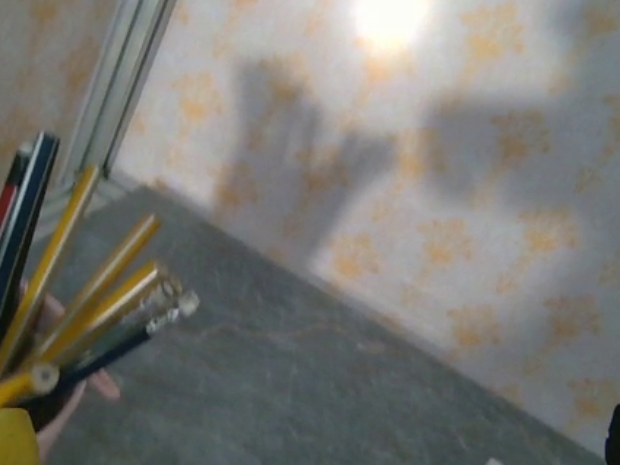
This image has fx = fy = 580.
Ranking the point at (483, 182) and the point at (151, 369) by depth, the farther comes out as the point at (483, 182).
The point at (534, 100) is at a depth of 501 millimeters.
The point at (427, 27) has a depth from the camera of 501 millimeters.
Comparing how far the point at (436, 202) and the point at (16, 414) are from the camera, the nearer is the point at (16, 414).
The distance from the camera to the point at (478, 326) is 584 millimeters.
